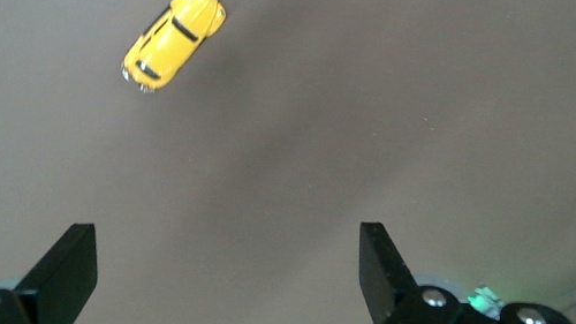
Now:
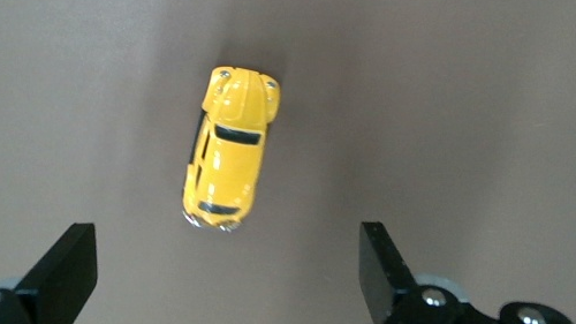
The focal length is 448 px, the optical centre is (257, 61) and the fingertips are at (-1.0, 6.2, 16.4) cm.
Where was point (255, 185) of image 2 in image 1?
[177, 68]
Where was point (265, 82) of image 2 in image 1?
[218, 8]
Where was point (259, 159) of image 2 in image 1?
[190, 54]
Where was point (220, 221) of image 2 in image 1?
[143, 83]
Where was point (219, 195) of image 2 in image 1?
[152, 63]
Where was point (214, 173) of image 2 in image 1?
[156, 47]
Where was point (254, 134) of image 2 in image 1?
[195, 36]
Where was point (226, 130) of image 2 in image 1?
[179, 24]
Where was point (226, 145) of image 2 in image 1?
[174, 33]
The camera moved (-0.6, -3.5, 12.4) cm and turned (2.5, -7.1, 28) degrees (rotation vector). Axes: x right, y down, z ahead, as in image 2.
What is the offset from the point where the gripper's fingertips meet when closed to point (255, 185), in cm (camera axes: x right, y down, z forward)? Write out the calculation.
In image 1: (177, 68)
Lens distortion: small
With the camera's turn undone = (177, 68) rotated by (-2.5, 7.1, -28) degrees = (248, 110)
Disparity in y = 110 - 185 = -75 px
Pixels from centre = 110 - 61 = 49 px
Depth = (focal length · move down - pixels from centre · move ahead) / disparity = (448 · (-3.5) - 49 · 12.4) / (-75) = (-1568 - 607.6) / (-75) = -2175.6 / (-75) = 29.0 cm
Right of the camera = (x - centre x) · depth / focal length = (255 - 257) · 29.0 / 448 = -0.1 cm
Down from the camera = (y - centre y) · depth / focal length = (185 - 61) · 29.0 / 448 = 8.0 cm
Offset = (right, down, depth) - fingertips = (-0.1, 8.0, 29.0) - (-1.0, 6.2, 16.4) = (0.9, 1.8, 12.6) cm
Between the fingers? no
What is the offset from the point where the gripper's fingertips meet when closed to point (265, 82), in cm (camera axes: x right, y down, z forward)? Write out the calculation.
In image 1: (218, 8)
Lens distortion: small
With the camera's turn undone = (218, 8) rotated by (-2.5, 7.1, -28) degrees = (256, 38)
Disparity in y = 38 - 82 = -44 px
Pixels from centre = 38 - 61 = -23 px
Depth = (focal length · move down - pixels from centre · move ahead) / disparity = (448 · (-3.5) - (-23) · 12.4) / (-44) = (-1568 - (-285.2)) / (-44) = -1282.8 / (-44) = 29.2 cm
Right of the camera = (x - centre x) · depth / focal length = (265 - 257) · 29.2 / 448 = 0.5 cm
Down from the camera = (y - centre y) · depth / focal length = (82 - 61) · 29.2 / 448 = 1.4 cm
Offset = (right, down, depth) - fingertips = (0.5, 1.4, 29.2) - (-1.0, 6.2, 16.4) = (1.5, -4.8, 12.8) cm
Between the fingers? no
